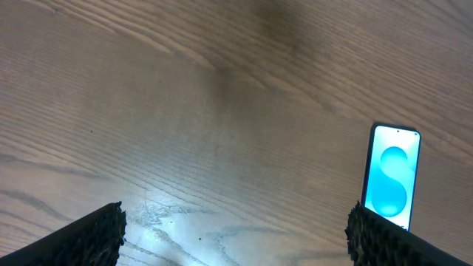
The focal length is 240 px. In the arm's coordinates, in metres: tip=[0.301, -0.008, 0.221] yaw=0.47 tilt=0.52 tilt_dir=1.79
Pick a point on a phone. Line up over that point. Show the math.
Phone: pixel (395, 140)
Going straight down, the gripper lands at: (213, 166)
Error right in the image: about 0.261 m
Error up in the image: about 0.037 m
Image right, in the arm's axes = (cos(yaw), sin(yaw)) = (cos(0.47), sin(0.47)) = (0.892, 0.453)
Image up, in the arm's axes = (-sin(yaw), cos(yaw)) = (-0.453, 0.892)
Move = error right * image right + error up * image up = 0.261 * (0.892, 0.453) + 0.037 * (-0.453, 0.892) = (0.216, 0.151) m
Target = tip + move = (0.301, -0.008) + (0.216, 0.151) = (0.517, 0.143) m
Length of the move = sqrt(0.216^2 + 0.151^2) = 0.264 m
Already lined up (within 0.02 m)? 0.264 >= 0.02, so no
